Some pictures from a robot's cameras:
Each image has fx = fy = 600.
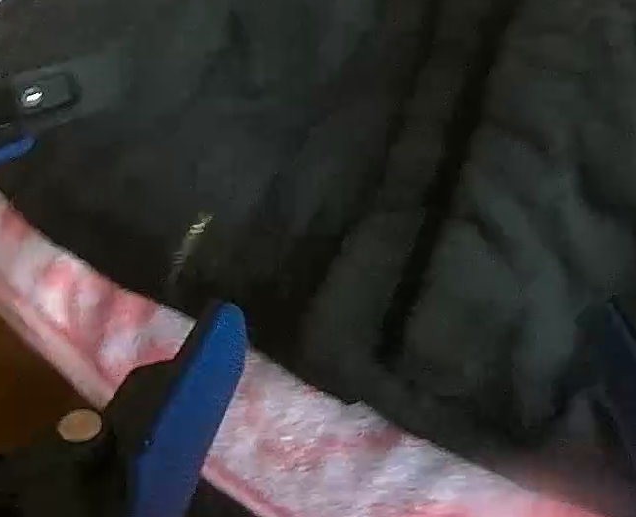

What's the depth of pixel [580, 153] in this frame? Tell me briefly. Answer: Roughly 6.1 inches from the viewpoint.
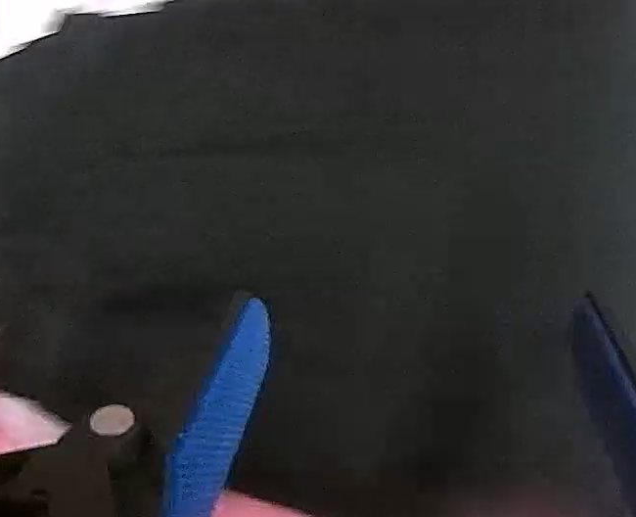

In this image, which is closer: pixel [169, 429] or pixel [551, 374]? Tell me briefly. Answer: Looks like pixel [169, 429].
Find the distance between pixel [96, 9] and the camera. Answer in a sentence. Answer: It's about 16.5 inches away.
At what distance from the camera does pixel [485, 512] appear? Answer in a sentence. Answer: It's 6.8 inches away.
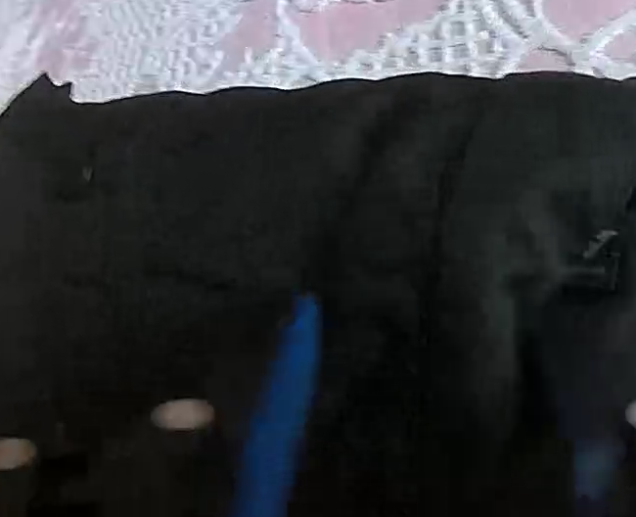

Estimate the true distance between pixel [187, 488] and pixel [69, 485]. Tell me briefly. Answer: Around 0.7 inches, point to point.
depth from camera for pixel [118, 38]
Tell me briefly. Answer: 14.2 inches or so.
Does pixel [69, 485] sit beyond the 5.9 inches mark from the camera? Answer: no
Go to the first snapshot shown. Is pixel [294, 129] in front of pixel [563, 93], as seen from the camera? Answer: no
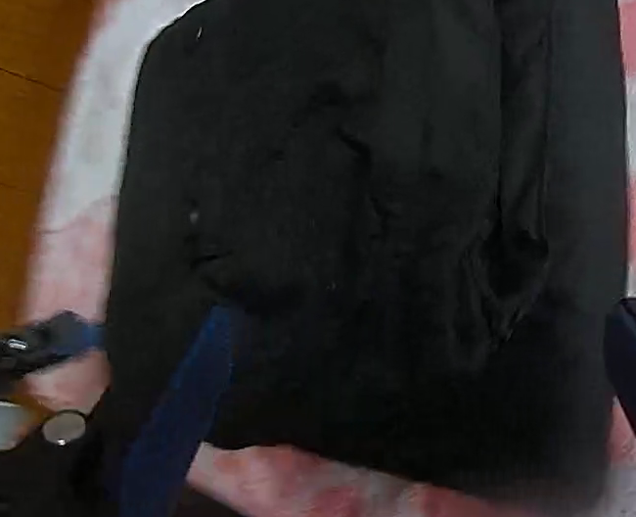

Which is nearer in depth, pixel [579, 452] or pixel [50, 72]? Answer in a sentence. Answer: Pixel [579, 452] is nearer.
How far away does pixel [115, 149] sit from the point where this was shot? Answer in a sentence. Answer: It's about 24.1 inches away.
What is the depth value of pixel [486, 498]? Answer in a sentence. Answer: I'd estimate 7.7 inches.
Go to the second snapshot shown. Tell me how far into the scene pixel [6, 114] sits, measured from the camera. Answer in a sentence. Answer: I'd estimate 14.1 inches.
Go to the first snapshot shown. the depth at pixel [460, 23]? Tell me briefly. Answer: About 7.9 inches from the camera.
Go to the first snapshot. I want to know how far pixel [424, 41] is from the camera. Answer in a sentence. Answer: It's about 8.3 inches away.
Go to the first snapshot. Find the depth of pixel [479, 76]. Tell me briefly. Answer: Roughly 7.5 inches.
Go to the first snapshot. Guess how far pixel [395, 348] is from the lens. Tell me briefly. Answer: 6.8 inches.
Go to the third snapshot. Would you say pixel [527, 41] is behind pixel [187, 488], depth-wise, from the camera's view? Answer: yes
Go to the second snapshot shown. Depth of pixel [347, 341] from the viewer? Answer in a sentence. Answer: I'd estimate 8.1 inches.
